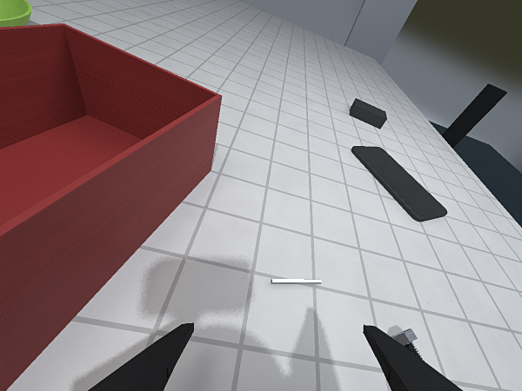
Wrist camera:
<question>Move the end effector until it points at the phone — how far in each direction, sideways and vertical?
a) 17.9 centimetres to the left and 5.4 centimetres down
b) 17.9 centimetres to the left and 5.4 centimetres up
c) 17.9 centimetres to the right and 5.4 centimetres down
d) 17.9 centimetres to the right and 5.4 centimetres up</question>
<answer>d) 17.9 centimetres to the right and 5.4 centimetres up</answer>
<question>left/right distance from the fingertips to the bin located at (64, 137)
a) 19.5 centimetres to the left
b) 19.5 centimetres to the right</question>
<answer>a) 19.5 centimetres to the left</answer>
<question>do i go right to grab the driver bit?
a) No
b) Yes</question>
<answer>b) Yes</answer>
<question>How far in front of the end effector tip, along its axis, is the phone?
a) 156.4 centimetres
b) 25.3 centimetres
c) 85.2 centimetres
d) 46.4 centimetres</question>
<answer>b) 25.3 centimetres</answer>
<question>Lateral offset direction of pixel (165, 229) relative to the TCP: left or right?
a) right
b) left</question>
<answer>b) left</answer>
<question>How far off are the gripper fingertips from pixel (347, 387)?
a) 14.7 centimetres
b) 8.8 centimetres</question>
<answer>b) 8.8 centimetres</answer>
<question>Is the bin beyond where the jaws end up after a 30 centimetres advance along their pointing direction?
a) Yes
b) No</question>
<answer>b) No</answer>
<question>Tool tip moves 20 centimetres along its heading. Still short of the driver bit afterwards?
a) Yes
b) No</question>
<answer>b) No</answer>
